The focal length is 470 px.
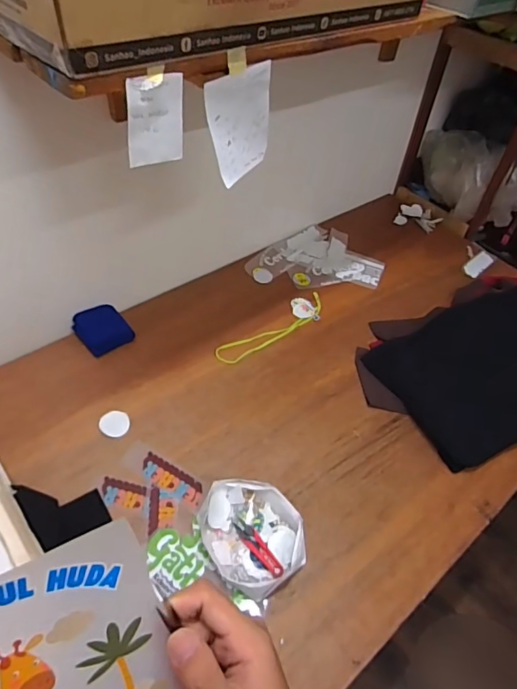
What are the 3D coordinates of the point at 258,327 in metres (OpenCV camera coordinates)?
(-0.001, -0.045, 1.199)

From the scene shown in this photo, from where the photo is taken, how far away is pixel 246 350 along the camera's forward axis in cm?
113.5

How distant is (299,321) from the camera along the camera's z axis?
4.014ft

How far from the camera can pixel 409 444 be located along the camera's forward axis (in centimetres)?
100.6

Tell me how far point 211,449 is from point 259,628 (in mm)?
685

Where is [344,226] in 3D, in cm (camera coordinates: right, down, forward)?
(28.1, -38.3, 152.6)

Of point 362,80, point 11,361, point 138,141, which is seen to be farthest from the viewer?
point 362,80

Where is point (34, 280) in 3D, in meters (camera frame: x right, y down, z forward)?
(-0.500, -0.142, 1.044)

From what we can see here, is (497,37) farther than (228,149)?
Yes

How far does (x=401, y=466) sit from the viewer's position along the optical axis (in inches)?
38.16

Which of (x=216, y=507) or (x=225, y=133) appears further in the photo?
(x=216, y=507)

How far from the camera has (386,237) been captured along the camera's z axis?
5.000ft

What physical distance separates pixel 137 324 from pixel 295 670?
0.801m

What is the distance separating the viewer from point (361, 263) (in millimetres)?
1407

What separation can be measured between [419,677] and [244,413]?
1138 millimetres

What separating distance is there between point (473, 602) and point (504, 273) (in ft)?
3.537

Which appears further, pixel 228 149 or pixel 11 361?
pixel 11 361

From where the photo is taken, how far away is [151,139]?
0.600 m

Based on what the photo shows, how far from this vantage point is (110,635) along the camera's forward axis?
247mm

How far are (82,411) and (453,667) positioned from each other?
4.567 feet

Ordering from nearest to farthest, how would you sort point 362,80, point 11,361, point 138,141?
point 138,141, point 11,361, point 362,80

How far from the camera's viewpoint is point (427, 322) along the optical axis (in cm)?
118.6

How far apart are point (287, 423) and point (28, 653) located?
2.667 feet
